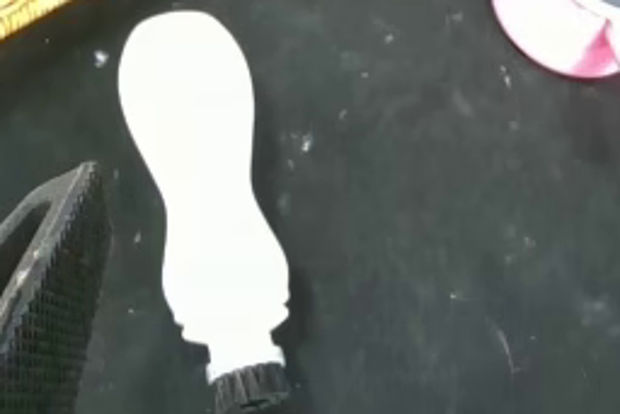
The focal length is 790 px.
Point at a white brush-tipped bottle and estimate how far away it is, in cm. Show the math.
Pixel: (185, 78)
Edges: (170, 13), (249, 407)
Size in the image = sqrt((249 - 170)^2 + (407 - 13)^2) = 402 px
Actual size ≈ 14.7 cm
Distance from the camera = focal length * actual size / size in the image = 790 * 14.7 / 402 = 28.9 cm
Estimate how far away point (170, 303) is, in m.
0.277
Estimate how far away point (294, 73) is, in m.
0.334
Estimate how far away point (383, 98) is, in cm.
33.7
